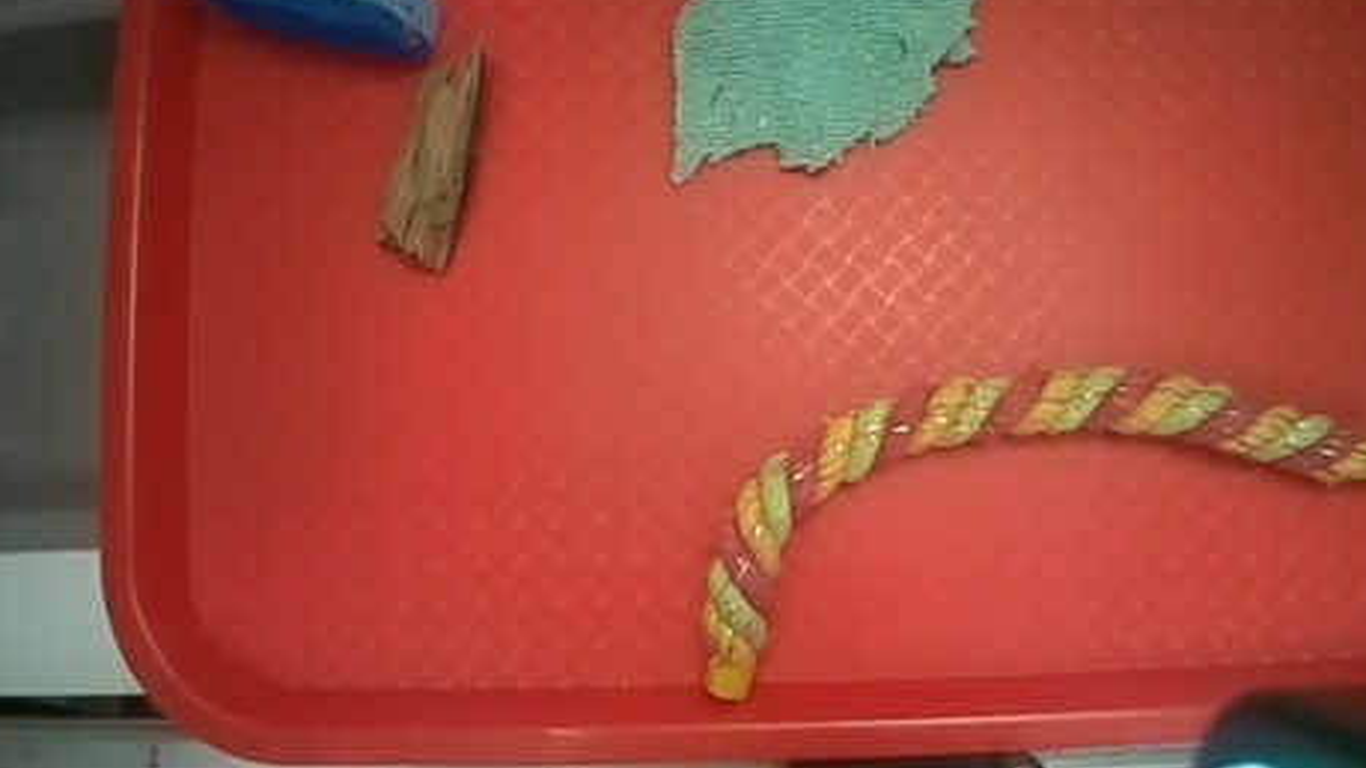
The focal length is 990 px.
1. After rotating the image 180 degrees, is the wood chip at pixel x=441, y=156 on the right or left of the teal cloth scrap at pixel x=816, y=7?
right
2. Which vertical rule-of-thirds line is the wood chip at pixel x=441, y=156 nearer to: left or right?
left
